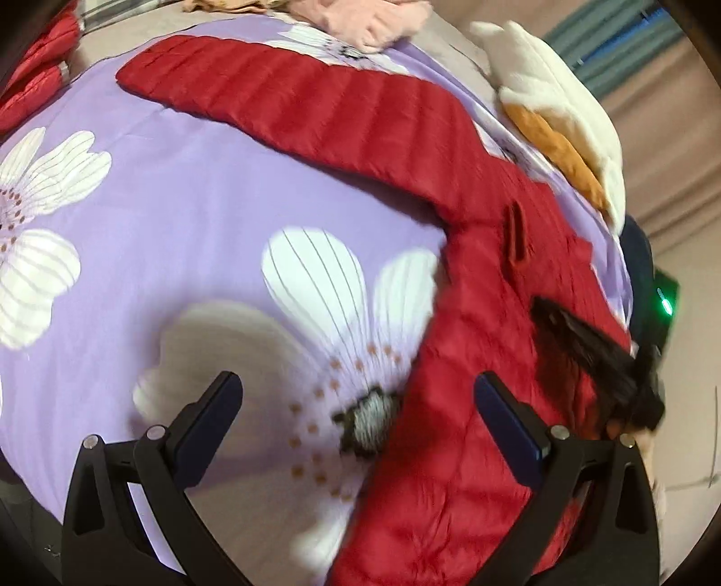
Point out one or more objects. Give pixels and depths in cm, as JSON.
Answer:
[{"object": "lilac bedspread", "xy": [180, 217], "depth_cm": 13.2}]

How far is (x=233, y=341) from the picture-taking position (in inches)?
4.96

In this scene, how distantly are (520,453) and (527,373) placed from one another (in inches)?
5.98

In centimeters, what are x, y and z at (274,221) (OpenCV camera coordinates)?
(-5.3, -4.6, 15.9)

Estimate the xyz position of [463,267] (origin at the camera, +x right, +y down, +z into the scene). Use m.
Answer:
(0.077, -0.022, 0.200)

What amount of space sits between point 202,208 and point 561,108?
553mm

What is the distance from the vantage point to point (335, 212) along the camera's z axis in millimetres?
183

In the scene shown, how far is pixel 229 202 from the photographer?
149 mm

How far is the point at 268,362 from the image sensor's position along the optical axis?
0.131 m

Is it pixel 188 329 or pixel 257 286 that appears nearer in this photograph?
pixel 188 329

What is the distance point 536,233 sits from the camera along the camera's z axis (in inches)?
11.11

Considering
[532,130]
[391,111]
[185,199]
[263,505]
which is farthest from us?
[532,130]

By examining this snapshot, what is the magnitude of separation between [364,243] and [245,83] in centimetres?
17.3

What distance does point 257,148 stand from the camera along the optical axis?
0.172 meters

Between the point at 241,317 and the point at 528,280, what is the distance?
0.241 metres

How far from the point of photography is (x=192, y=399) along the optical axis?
0.350 ft

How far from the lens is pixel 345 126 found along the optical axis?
19.2cm

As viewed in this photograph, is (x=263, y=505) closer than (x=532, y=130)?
Yes
